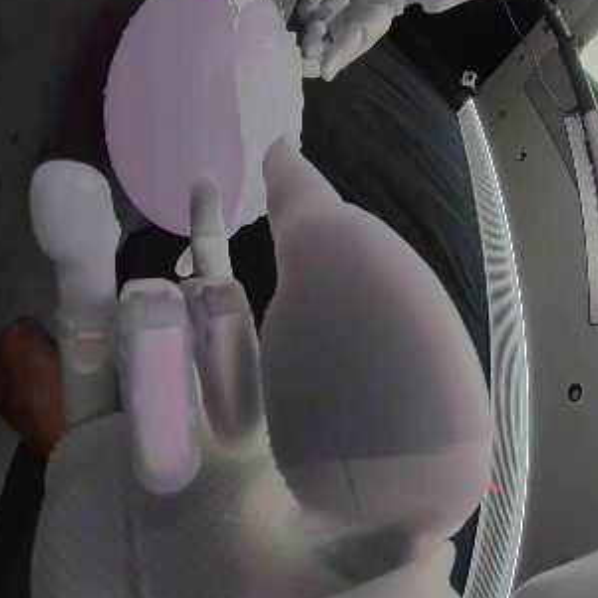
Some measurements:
the point at (465, 310) or the point at (465, 181) nearer to camera
=> The point at (465, 310)
Is the point at (455, 60) less than 0.77 m from the camera? (Y/N)
=> N
Can you estimate how far the point at (465, 310) is from the point at (465, 181) (m)?
=> Around 0.91 m
